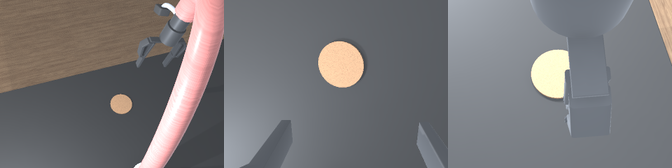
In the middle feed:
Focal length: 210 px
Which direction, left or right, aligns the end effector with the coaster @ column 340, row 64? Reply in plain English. The lateral correction needed for the coaster @ column 340, row 64 is to the left.
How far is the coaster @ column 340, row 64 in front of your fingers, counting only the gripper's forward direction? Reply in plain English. For the fingertips to be even with the coaster @ column 340, row 64, the arm must advance 24.0 centimeters.
